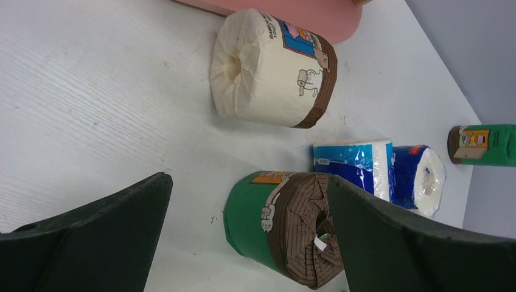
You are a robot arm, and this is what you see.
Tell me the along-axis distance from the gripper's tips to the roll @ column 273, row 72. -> 13.5 cm
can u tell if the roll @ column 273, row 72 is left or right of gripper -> right
